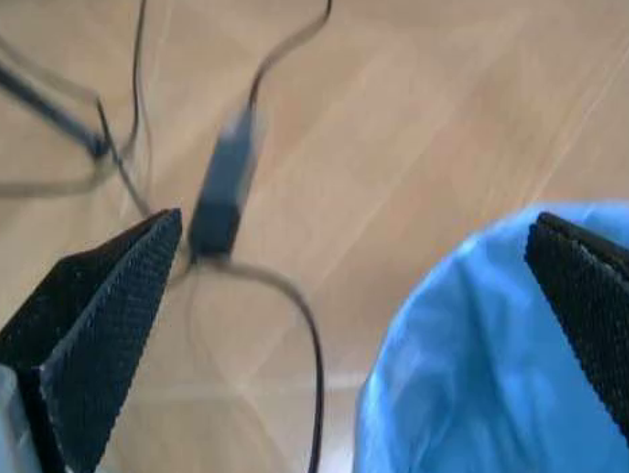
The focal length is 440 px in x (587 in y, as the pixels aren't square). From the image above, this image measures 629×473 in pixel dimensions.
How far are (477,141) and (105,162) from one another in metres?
0.543

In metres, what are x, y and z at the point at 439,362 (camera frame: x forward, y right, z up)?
(0.293, 0.084, -0.063)

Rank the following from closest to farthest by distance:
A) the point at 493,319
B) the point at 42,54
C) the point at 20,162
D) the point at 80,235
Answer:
the point at 493,319
the point at 80,235
the point at 20,162
the point at 42,54

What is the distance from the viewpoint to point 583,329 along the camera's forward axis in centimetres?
9.2

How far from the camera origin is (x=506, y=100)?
0.579 m

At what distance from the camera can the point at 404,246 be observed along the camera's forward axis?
0.520 meters

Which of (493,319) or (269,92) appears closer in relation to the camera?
(493,319)

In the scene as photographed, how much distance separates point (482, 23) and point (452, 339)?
49.1 cm

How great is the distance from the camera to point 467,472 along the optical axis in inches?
14.31

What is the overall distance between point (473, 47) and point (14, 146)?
2.454ft

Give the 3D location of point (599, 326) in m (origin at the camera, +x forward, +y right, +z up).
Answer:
(0.086, 0.057, -0.013)

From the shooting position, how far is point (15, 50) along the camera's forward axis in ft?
2.782

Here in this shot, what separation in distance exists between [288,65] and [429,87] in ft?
0.727

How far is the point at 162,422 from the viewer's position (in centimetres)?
48.8

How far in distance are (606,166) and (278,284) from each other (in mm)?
408

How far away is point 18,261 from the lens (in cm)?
62.5

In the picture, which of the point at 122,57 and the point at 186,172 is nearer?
the point at 186,172

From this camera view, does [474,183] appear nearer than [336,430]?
No

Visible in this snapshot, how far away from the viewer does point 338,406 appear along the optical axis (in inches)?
18.11

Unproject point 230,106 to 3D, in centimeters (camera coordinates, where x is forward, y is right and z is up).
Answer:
(67.2, -12.9, 15.2)

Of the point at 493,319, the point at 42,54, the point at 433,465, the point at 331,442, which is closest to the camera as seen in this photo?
the point at 493,319

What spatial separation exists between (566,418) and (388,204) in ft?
0.916

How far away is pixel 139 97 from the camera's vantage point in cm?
71.9
